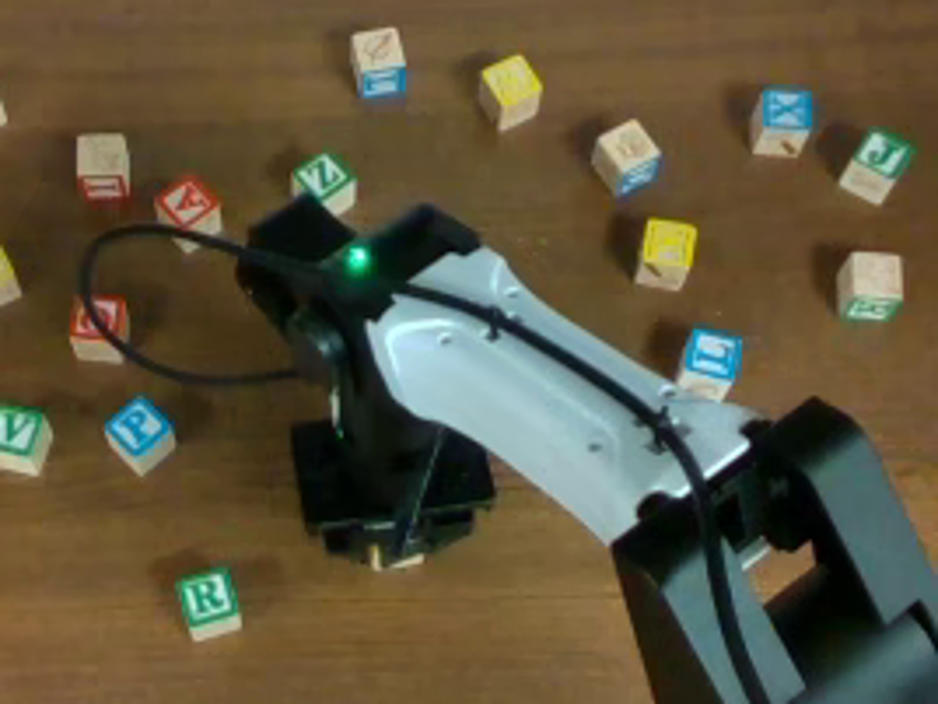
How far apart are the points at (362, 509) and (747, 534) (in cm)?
29.8
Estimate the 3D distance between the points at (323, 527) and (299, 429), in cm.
6.1
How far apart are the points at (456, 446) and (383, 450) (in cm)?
8.3
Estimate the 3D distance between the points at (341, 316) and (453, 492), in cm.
18.3
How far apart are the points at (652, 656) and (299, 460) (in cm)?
32.2
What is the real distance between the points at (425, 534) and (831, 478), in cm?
33.9
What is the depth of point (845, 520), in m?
0.53
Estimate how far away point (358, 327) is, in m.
0.67
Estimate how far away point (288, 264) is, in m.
0.76
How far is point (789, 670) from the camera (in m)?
0.52
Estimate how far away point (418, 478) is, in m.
0.80
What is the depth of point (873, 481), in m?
0.53
